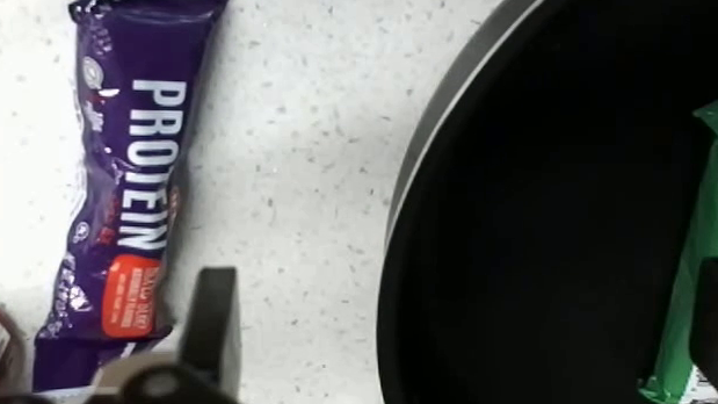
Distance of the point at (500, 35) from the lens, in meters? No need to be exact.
roughly 0.22 meters
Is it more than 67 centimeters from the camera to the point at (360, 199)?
nope
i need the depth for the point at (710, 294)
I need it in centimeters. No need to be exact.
roughly 16 centimeters
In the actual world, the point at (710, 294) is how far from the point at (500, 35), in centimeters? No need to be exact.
roughly 9 centimeters
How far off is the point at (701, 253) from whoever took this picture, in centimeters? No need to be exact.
roughly 30 centimeters
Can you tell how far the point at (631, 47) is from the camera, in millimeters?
roughly 282 millimeters
